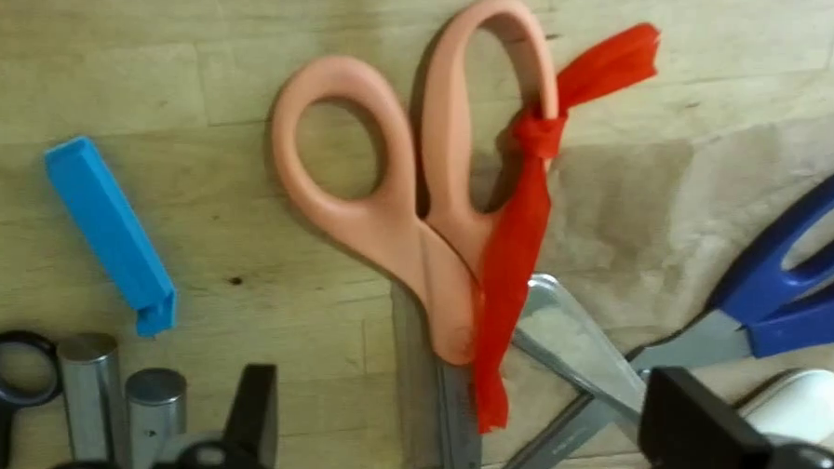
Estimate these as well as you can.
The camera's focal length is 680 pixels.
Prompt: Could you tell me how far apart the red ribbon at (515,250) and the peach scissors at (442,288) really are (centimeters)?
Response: 2.6 centimeters.

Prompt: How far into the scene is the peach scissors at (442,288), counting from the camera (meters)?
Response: 0.223 meters.

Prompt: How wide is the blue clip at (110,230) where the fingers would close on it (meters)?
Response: 0.017 meters.

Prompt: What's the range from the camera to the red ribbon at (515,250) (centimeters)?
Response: 21.0 centimeters.

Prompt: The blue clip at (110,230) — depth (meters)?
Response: 0.203 meters.

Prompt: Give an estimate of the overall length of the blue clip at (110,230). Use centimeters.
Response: 6.3 centimeters.

